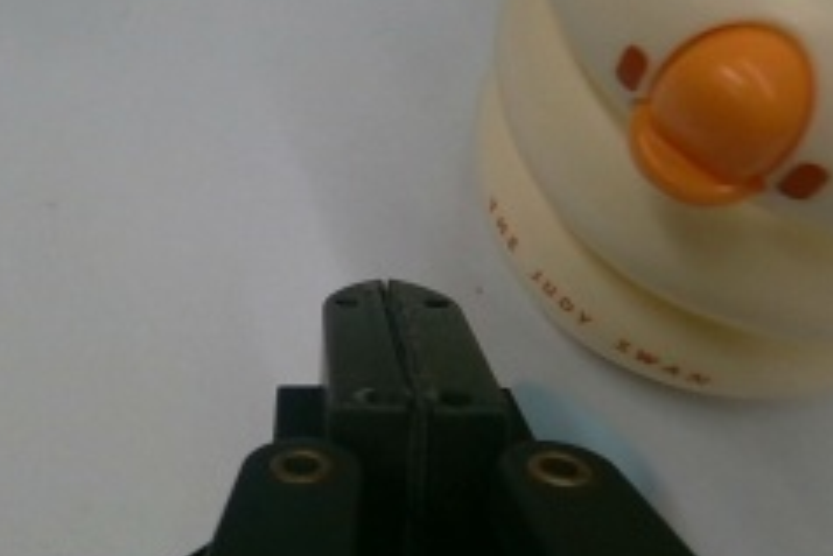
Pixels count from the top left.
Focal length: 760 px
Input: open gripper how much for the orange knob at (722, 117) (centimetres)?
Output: 2.0 cm.
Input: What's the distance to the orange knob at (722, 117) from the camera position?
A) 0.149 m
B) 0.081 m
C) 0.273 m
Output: B
